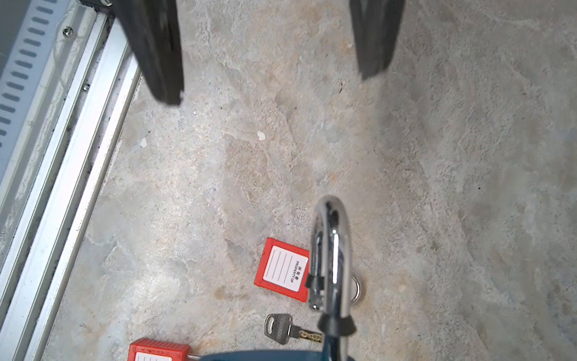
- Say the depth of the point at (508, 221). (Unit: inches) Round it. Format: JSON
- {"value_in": 11}
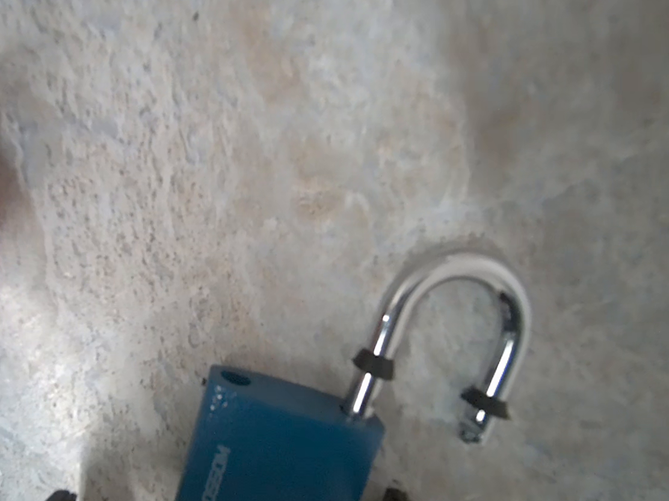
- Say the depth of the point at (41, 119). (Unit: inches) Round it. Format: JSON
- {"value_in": 3}
